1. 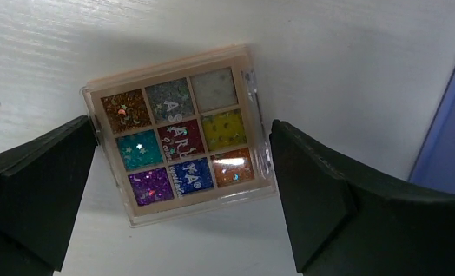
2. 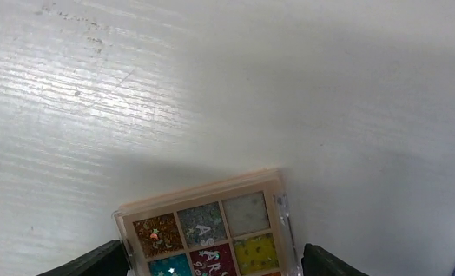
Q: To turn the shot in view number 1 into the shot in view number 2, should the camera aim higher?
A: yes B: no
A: A
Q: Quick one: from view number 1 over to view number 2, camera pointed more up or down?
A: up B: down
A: A
